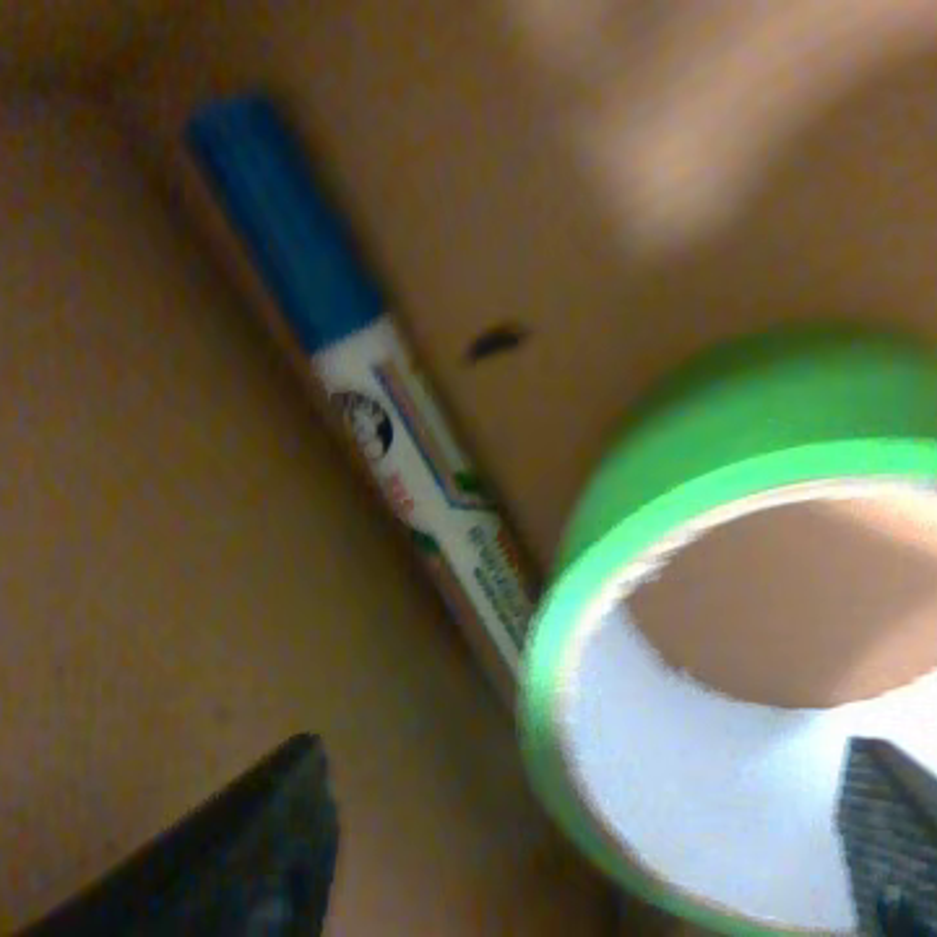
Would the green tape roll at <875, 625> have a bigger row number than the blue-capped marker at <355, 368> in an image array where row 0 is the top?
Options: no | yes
yes
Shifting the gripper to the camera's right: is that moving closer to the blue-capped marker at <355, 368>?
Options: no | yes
no
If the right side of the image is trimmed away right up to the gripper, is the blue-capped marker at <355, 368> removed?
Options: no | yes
no
